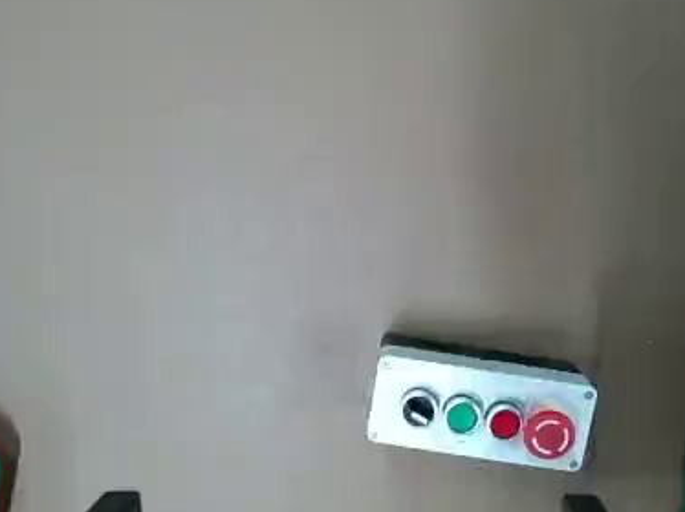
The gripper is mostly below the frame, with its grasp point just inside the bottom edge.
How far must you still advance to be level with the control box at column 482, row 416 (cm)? The control box at column 482, row 416 is 37.8 centimeters ahead.
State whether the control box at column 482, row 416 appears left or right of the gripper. My answer: right.
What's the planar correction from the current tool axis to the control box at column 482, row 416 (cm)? Shift 6.9 centimeters right and 10.5 centimeters down.
